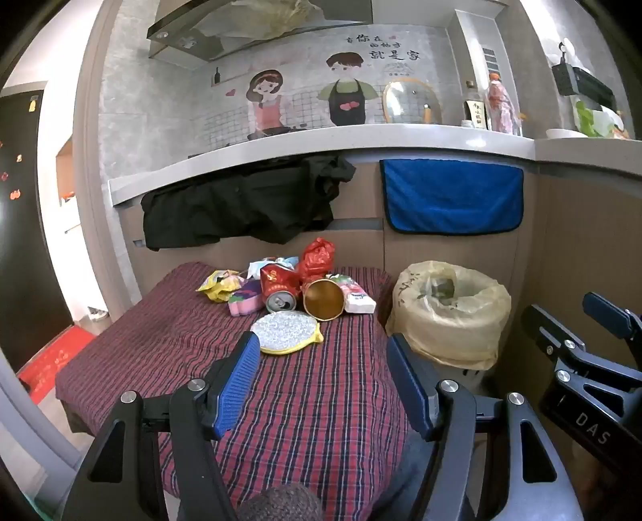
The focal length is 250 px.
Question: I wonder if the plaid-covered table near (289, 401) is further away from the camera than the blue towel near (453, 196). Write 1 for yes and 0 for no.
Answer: 0

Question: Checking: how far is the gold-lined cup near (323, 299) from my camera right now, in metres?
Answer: About 0.396 m.

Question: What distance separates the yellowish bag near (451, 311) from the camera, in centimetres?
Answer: About 35.3 cm.

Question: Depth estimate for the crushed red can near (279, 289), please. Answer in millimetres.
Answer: About 408 mm.

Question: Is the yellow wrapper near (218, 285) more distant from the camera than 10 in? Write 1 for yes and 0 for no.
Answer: 1

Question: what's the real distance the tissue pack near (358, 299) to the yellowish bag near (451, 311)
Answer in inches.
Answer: About 6.2 in.

